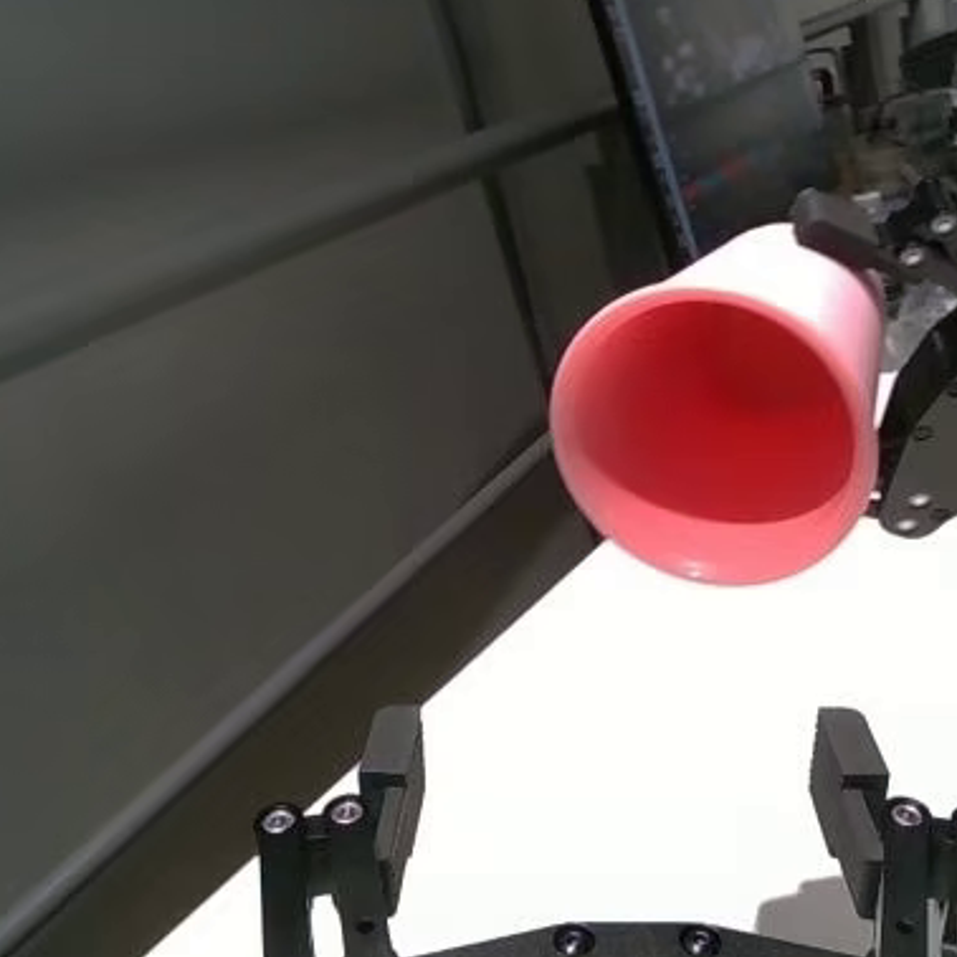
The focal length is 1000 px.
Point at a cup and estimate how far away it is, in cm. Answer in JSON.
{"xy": [712, 398], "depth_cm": 25.9}
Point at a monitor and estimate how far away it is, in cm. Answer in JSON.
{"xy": [694, 24], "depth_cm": 114.0}
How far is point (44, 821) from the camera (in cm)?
84.5
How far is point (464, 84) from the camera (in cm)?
140.1
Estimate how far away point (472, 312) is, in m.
1.387
